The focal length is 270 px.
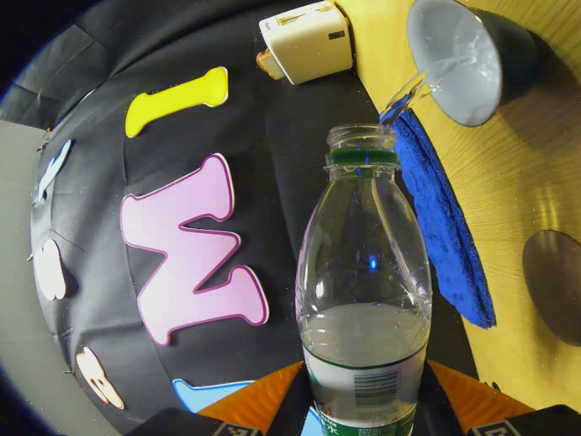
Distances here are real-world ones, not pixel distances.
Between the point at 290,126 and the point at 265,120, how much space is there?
0.054m

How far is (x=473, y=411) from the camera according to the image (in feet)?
0.188

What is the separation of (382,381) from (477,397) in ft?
0.142

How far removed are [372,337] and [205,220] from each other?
0.417 m

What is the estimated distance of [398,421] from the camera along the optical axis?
0.086m

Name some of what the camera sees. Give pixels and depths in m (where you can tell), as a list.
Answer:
- bottle [365,288]: 0.090 m
- coaster [566,288]
- cup [462,60]

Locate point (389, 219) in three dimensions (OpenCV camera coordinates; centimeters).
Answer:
(3.6, 0.0, 9.3)

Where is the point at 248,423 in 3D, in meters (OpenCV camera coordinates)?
(-0.023, 0.084, 0.072)

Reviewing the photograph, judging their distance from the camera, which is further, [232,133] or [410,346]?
[232,133]

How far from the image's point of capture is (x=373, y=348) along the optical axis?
0.283 feet

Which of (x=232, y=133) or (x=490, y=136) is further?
(x=232, y=133)

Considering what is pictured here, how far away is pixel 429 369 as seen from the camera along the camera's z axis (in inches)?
4.04

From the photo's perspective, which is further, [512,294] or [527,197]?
[512,294]

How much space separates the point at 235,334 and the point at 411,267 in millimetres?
405

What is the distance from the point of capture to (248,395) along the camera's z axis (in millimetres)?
96

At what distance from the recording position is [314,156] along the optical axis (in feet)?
1.512

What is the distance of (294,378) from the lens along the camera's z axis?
0.372 ft

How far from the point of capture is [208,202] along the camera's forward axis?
0.464m
